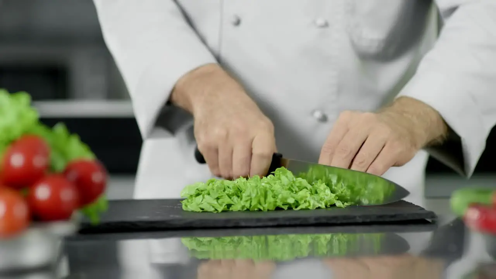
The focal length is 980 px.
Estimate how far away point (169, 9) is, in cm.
176.9
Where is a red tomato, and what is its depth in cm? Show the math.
Location: (53, 198)
Endpoints: (28, 200), (78, 196)
Size in pixels = √((78 − 28)² + (200 − 196)²) = 50 px
Actual size ≈ 5.6 cm
Depth = focal length × actual size / size in pixels = 980 × 5.6 / 50 = 109.8 cm
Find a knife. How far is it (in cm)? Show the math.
Location: (340, 178)
Endpoints: (196, 148), (407, 196)
Size in pixels = √((407 − 196)² + (196 − 148)²) = 216 px
Actual size ≈ 33.1 cm
Depth = focal length × actual size / size in pixels = 980 × 33.1 / 216 = 150.2 cm
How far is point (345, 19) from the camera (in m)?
1.746
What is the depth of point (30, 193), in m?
1.094
